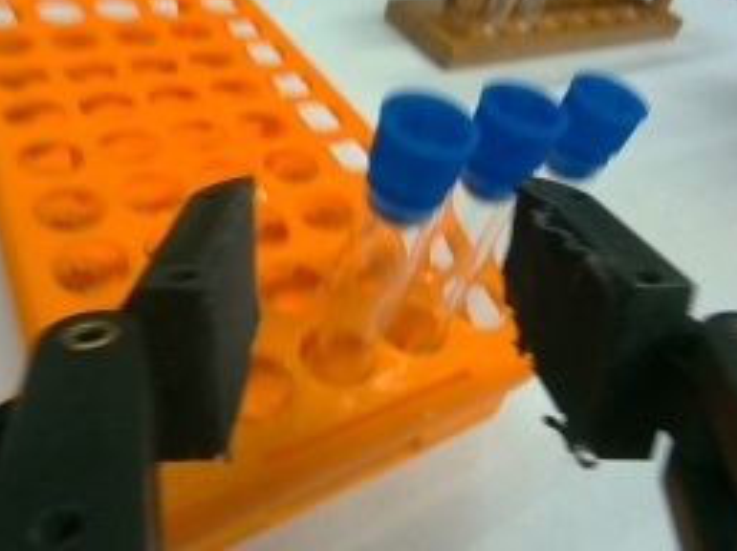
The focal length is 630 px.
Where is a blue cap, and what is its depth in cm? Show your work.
Location: (425, 136)
Opposite edges: (404, 221), (435, 96)
Apparent size = √((435 - 404)² + (221 - 96)²) = 129 px
Real size ≈ 2.2 cm
Depth = focal length · real size / apparent size = 630 · 2.2 / 129 = 10.7 cm
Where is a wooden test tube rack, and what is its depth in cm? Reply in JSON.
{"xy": [595, 12], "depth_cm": 44.9}
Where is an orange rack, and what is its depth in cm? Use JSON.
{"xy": [141, 93], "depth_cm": 21.2}
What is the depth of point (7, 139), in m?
0.18
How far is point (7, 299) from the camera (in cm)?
19.9
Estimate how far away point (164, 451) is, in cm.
8.1
